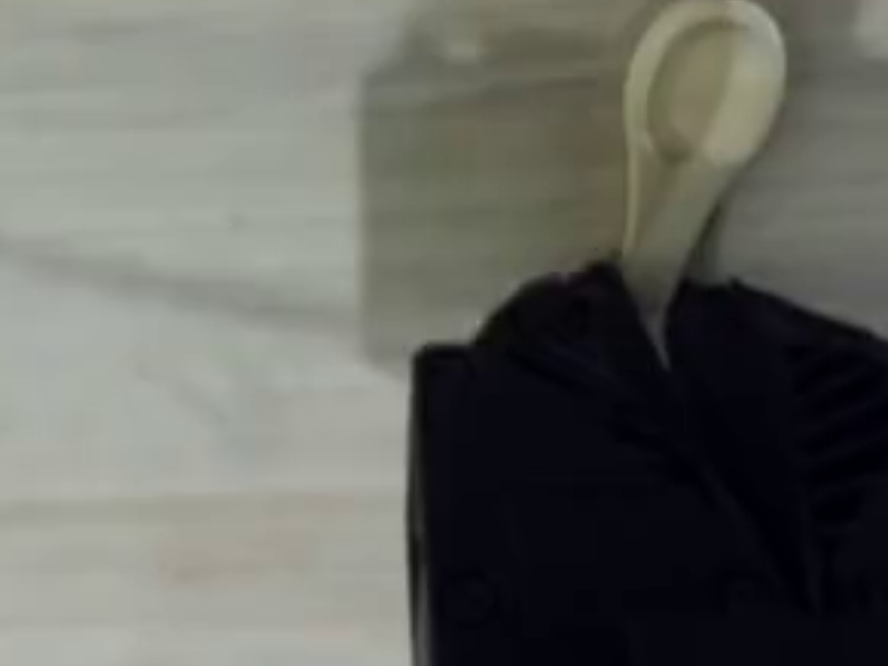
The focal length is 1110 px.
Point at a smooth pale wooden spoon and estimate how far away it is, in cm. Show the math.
Position in the image: (712, 62)
Endpoints: (623, 119), (735, 175)
Apparent span = √((735 - 623)² + (175 - 119)²) = 125 px
True span ≈ 2.1 cm
Distance = focal length · true span / apparent span = 1110 · 2.1 / 125 = 18.6 cm
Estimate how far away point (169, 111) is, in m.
0.191
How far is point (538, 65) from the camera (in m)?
0.186
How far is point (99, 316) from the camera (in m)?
0.215
